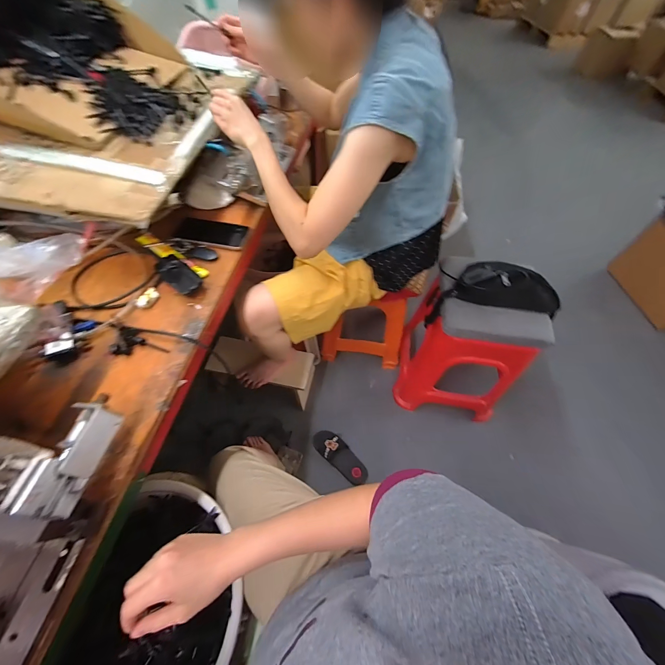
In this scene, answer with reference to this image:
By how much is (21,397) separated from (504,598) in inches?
25.22

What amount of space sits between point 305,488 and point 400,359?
75.0cm

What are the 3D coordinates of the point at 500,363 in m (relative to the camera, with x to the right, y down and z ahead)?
(0.492, 0.090, 0.859)

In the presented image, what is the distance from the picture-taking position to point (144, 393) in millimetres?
461

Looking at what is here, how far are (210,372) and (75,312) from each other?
592mm

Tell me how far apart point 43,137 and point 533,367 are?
5.391 feet

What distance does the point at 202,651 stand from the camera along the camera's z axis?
0.431m

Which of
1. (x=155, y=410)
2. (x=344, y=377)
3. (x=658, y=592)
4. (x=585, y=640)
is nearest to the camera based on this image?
(x=585, y=640)

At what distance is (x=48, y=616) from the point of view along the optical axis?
31.6cm

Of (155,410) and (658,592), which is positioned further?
(658,592)

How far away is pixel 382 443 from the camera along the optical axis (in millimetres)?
1169

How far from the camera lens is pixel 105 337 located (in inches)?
20.00

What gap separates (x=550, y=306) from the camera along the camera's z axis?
0.807 metres

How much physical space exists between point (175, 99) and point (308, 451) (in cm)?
111.9

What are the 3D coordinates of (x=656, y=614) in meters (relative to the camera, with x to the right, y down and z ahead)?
(0.543, 0.472, 0.490)

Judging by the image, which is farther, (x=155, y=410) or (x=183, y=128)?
(x=183, y=128)

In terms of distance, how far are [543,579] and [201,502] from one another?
1.749ft

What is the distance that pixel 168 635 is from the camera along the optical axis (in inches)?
16.31

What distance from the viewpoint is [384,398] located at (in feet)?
3.999

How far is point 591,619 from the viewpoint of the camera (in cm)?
15.1

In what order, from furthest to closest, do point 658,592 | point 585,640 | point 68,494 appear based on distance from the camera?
point 658,592
point 68,494
point 585,640

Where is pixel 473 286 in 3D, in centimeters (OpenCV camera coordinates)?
(38.5, -12.6, 79.8)

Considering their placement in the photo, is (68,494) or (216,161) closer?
(68,494)
